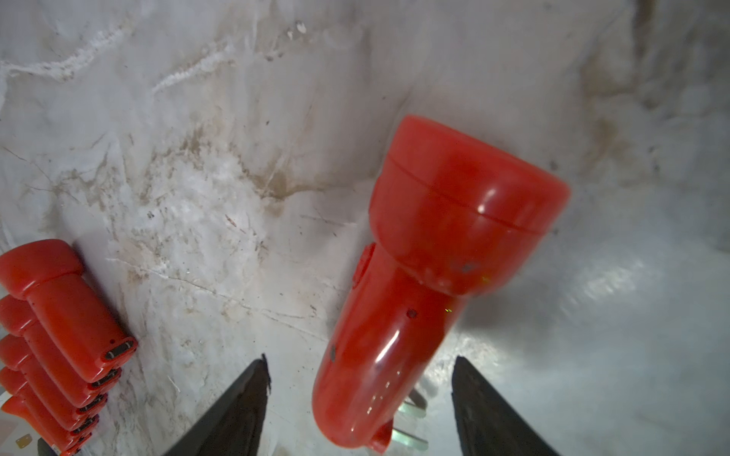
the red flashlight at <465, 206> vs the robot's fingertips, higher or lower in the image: Higher.
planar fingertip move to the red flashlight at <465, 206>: 21 mm right, 68 mm up.
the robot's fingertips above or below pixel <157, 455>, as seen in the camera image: Above.
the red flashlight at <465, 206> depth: 53 mm.
